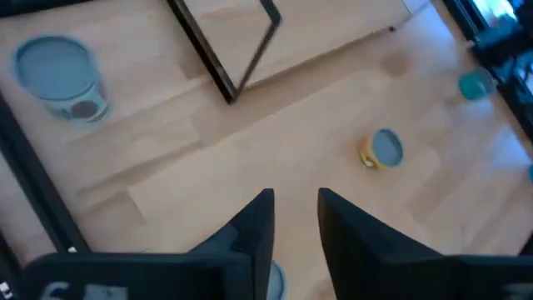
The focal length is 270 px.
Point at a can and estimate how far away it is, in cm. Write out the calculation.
Position in the image: (56, 73)
Endpoints: (42, 102), (90, 50)
Apparent size = sqrt((90 - 42)**2 + (102 - 50)**2) = 71 px
True size ~ 6.3 cm
Depth = focal length * true size / apparent size = 270 * 6.3 / 71 = 24.0 cm
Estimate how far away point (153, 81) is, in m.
0.351
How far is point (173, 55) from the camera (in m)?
0.367
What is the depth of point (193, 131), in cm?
35.5
